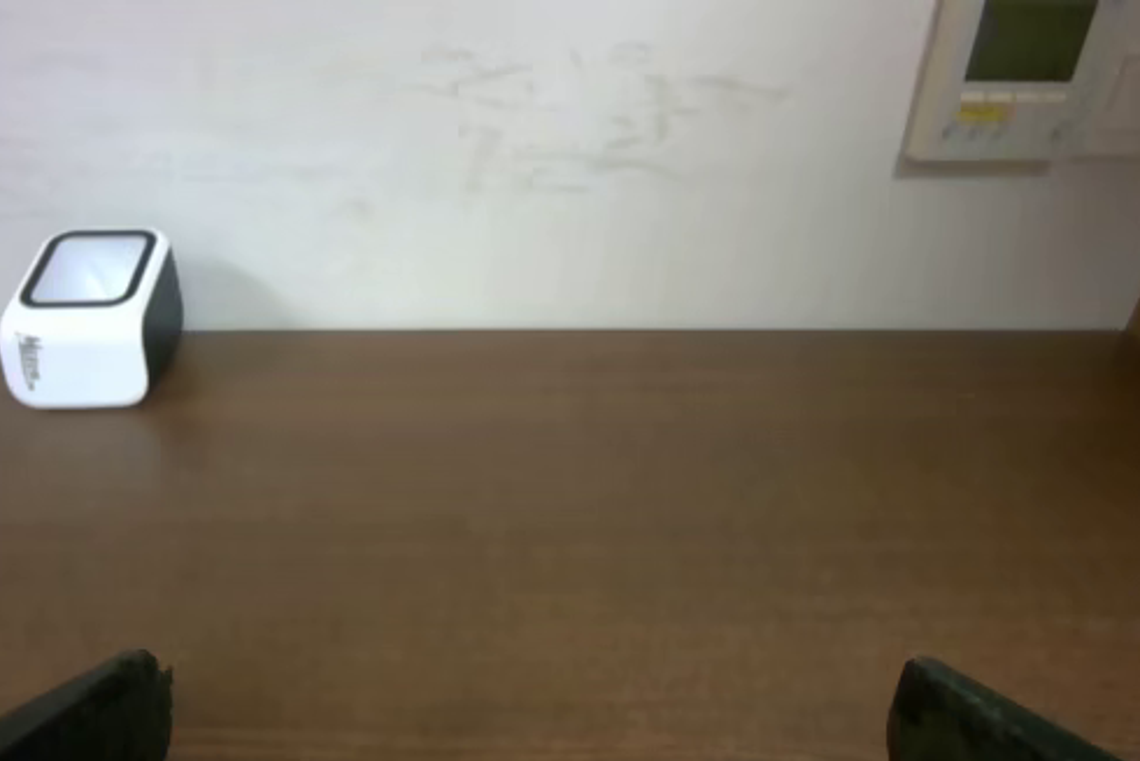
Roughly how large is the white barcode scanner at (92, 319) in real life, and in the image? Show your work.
Physical size ~ 11.8 cm
Opposite edges: (1, 319), (182, 319)
Size in pixels = 182 - 1 = 181 px
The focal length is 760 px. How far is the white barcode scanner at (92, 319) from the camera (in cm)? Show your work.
Distance from the camera = focal length * physical size / size in pixels = 760 * 11.8 / 181 = 49.5 cm
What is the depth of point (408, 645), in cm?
32.8
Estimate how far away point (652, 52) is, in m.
0.55
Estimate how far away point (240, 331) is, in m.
0.63
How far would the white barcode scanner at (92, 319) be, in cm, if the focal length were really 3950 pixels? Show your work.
Distance from the camera = focal length * physical size / size in pixels = 3950 * 11.8 / 181 = 257.5 cm
